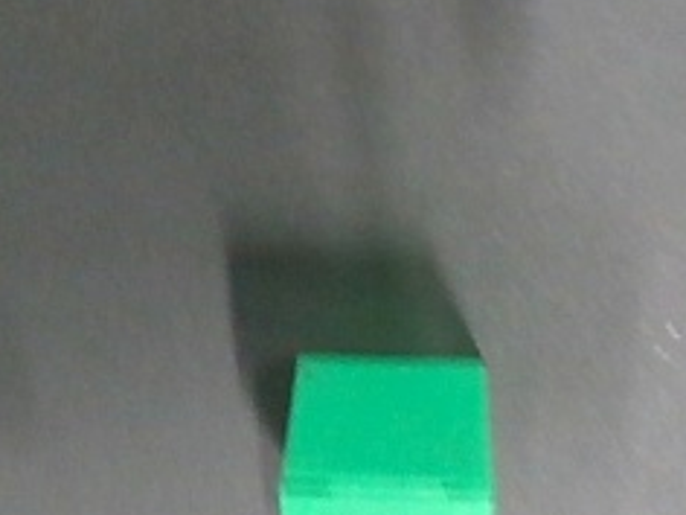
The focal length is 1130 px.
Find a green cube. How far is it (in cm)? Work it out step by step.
Pixel: (385, 498)
Edges: (280, 496), (492, 496)
Size in pixels = 492 − 280 = 212 px
Real size ≈ 3.4 cm
Depth = focal length × real size / size in pixels = 1130 × 3.4 / 212 = 18.1 cm
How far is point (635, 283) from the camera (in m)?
0.20
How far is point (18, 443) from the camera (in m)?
0.22
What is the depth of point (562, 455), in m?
0.22
